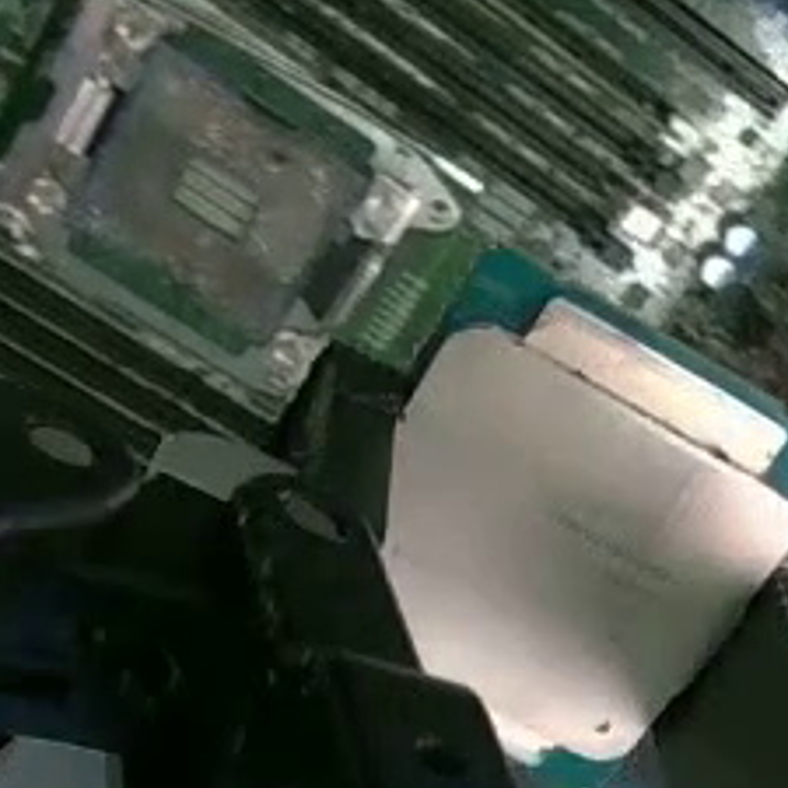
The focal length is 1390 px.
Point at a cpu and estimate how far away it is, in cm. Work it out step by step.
Location: (583, 562)
Edges: (404, 402), (717, 644)
Size in pixels = sqrt((717 - 404)^2 + (644 - 402)^2) = 396 px
Actual size: about 4.4 cm
Distance from the camera = focal length * actual size / size in pixels = 1390 * 4.4 / 396 = 15.4 cm
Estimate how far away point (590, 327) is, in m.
0.14
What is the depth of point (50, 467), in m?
0.10
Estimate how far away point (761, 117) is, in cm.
33.5
